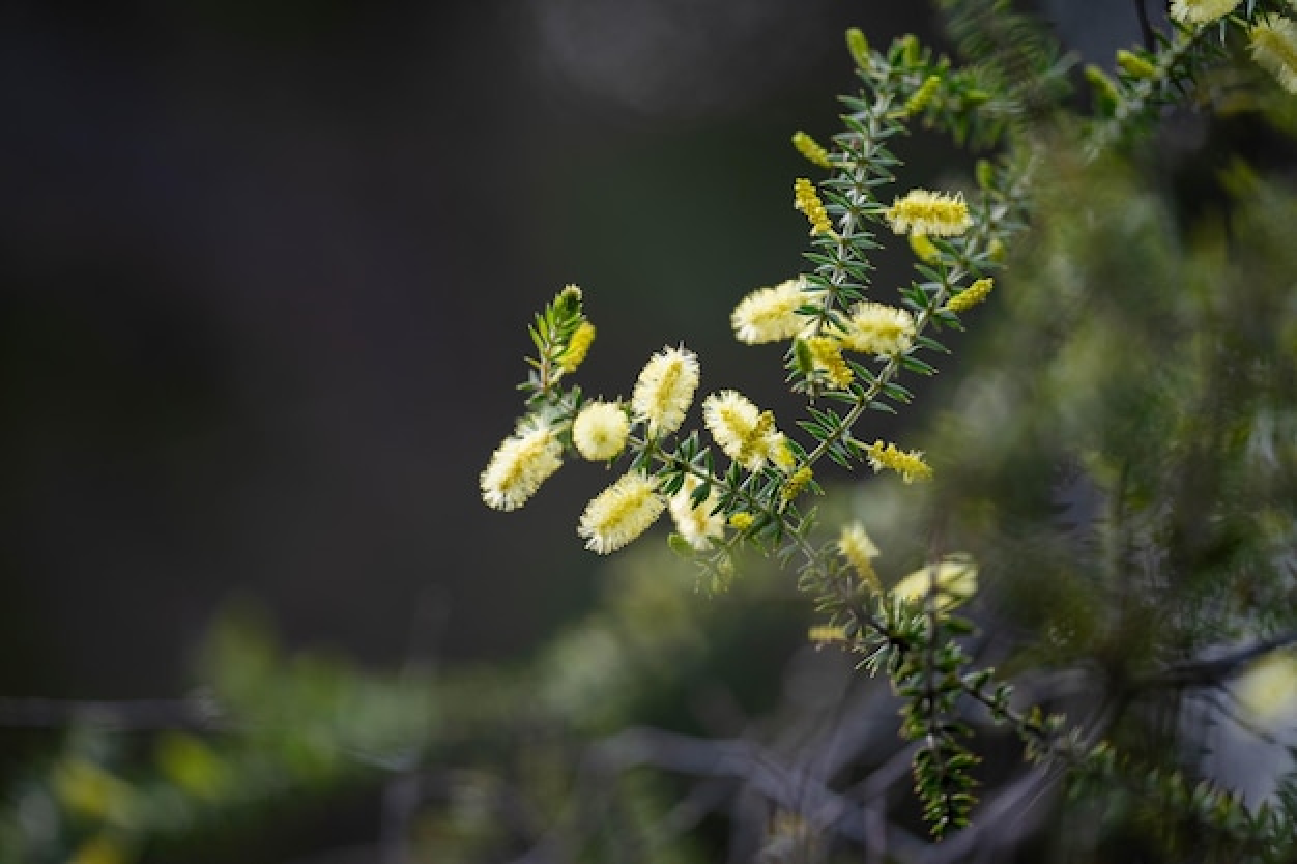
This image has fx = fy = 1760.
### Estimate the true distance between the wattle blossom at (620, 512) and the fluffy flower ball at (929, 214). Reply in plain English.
~10.0 cm

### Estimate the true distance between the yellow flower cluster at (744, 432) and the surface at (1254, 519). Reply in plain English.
~15.6 cm

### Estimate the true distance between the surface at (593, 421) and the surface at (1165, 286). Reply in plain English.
~23.3 cm

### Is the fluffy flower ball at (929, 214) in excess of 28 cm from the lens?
yes

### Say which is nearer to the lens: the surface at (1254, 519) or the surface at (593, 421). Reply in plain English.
The surface at (593, 421) is closest.

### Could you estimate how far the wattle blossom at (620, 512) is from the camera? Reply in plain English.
Somewhere near 39.3 cm.

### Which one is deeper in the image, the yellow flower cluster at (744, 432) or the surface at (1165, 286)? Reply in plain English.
Farther: the surface at (1165, 286)

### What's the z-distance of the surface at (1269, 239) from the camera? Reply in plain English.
It's roughly 49.9 cm from the lens.

